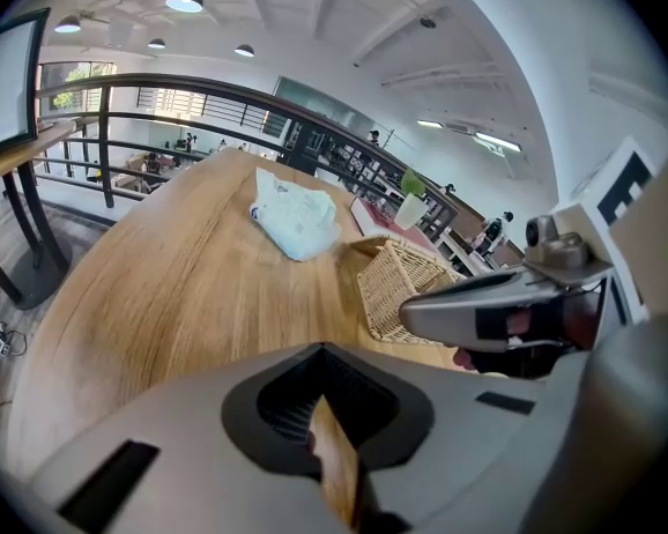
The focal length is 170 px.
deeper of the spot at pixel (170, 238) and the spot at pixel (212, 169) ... the spot at pixel (212, 169)
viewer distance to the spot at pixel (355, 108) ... 408.2 cm
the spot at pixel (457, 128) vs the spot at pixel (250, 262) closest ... the spot at pixel (250, 262)
